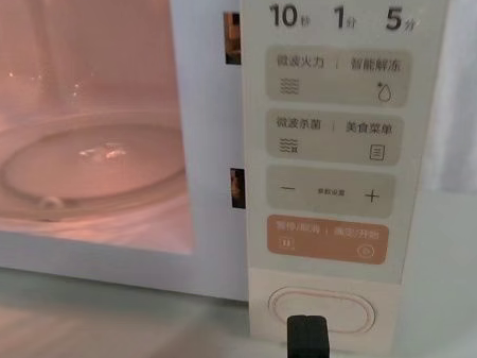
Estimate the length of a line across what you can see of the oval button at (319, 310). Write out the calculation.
Actual size: about 5.7 cm
Edges: (270, 304), (374, 317)
Size in the image = sqrt((374 - 270)^2 + (317 - 304)^2) = 105 px
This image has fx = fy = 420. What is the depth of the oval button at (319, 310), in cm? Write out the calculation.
Distance from the camera = focal length * actual size / size in the image = 420 * 5.7 / 105 = 22.8 cm
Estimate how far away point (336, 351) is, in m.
0.251
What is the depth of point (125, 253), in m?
0.266
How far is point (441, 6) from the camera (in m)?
0.152
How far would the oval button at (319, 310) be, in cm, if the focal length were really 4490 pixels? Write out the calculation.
Distance from the camera = focal length * actual size / size in the image = 4490 * 5.7 / 105 = 243.7 cm
